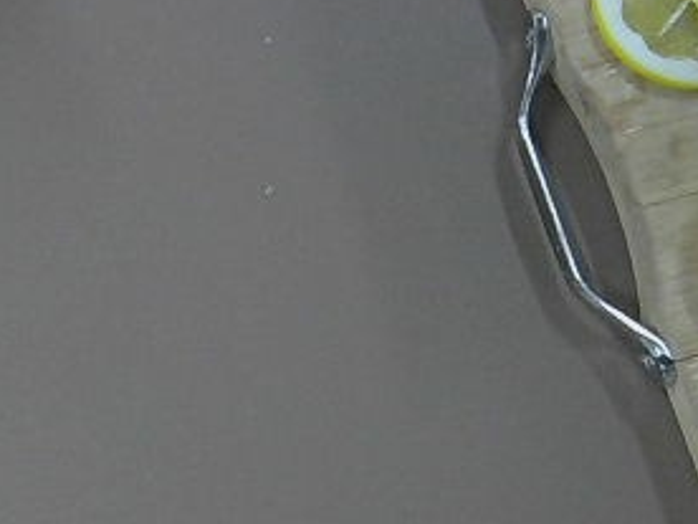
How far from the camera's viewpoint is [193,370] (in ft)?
1.089

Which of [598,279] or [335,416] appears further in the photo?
[598,279]

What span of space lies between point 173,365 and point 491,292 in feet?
0.312

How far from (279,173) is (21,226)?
0.078m

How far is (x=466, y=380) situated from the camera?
34.1 centimetres

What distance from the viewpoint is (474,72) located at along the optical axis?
14.49 inches

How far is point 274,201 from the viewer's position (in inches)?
13.73

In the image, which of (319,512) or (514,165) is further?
(514,165)

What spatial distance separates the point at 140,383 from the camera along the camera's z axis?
329 mm

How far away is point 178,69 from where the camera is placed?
356 mm

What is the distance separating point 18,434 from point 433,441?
0.117 m

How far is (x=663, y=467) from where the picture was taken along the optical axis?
0.342 metres

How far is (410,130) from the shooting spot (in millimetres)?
360

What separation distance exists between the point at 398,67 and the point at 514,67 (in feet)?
0.116

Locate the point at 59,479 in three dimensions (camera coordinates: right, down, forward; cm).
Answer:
(-8.0, 6.0, 31.9)

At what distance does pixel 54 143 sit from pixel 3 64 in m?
0.030

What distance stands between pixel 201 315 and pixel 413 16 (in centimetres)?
11.5

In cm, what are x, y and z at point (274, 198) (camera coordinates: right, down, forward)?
(-2.2, -1.9, 34.9)

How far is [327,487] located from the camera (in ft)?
1.076

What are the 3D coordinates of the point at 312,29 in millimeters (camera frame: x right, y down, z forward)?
(-12, -71, 365)
